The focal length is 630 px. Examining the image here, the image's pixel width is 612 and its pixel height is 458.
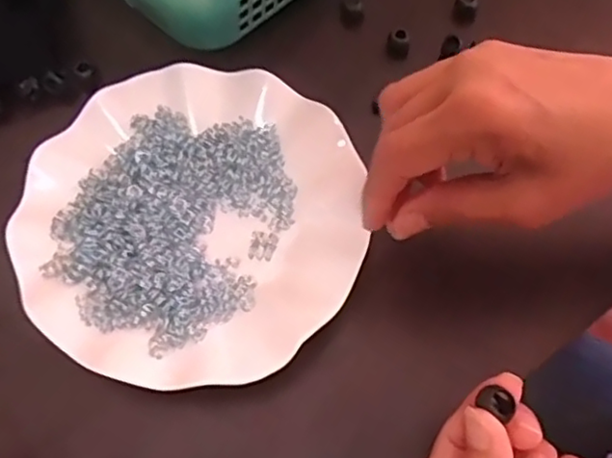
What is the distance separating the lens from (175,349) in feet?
1.06

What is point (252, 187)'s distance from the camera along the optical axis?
1.201 ft

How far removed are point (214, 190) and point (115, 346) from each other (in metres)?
0.10

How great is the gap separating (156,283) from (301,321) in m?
0.08

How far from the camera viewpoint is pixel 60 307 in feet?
1.08

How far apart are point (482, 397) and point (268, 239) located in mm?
152

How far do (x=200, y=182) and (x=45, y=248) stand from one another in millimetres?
87

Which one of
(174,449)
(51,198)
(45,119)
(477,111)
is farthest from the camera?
(45,119)

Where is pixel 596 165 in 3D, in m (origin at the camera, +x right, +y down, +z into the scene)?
(0.112, -0.024, 0.235)

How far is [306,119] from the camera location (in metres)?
0.37

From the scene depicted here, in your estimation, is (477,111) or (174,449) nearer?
(477,111)

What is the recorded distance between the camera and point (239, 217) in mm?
362

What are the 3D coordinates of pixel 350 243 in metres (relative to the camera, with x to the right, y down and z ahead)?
(0.024, 0.008, 0.334)

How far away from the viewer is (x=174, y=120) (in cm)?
37.9

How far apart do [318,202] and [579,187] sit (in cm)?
15.5

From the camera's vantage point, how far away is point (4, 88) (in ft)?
1.32

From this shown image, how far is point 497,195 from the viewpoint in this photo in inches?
10.07

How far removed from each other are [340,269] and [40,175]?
0.574 feet

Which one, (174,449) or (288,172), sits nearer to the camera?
(174,449)

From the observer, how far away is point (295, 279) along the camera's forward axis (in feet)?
1.12

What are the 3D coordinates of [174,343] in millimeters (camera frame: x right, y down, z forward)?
(-65, 58, 323)

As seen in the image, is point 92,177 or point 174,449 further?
point 92,177

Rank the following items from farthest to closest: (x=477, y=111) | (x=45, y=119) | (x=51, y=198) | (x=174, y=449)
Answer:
(x=45, y=119) → (x=51, y=198) → (x=174, y=449) → (x=477, y=111)
